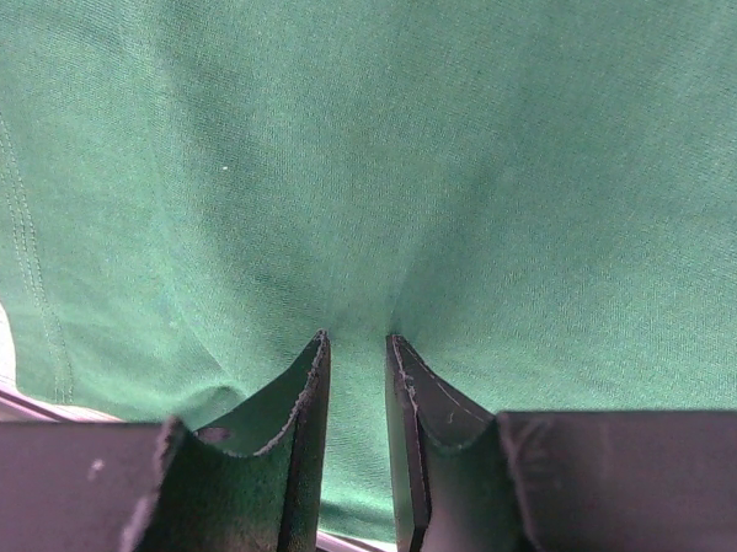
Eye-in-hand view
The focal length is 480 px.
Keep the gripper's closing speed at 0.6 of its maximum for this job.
**Question:** camera to the point at (521, 127) longer than camera to the point at (112, 92)? (yes/no)
**Answer:** No.

**Question:** How far from the camera would you say the green cloth located at (383, 172) is?
**Answer:** Approx. 12.6 cm.

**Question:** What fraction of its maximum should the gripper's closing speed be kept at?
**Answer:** The closing speed should be kept at 0.6 of its maximum.

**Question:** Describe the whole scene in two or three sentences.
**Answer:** A green cloth with soft folds fills most of the view, with a stitched hem along its left side. Two dark, pointed gripper fingers reach in from the bottom edge, with a small gap between their tips.

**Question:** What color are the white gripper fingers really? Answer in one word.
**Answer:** Black

**Question:** distance from the point at (112, 92) to the green cloth located at (383, 172)?
**Answer:** Approx. 8.1 cm.

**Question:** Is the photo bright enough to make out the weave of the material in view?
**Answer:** Yes, the lighting is bright enough for the fine weave to be visible.

**Question:** At what distance from the camera does the point at (363, 100) appear?
**Answer:** Approx. 11.9 cm.

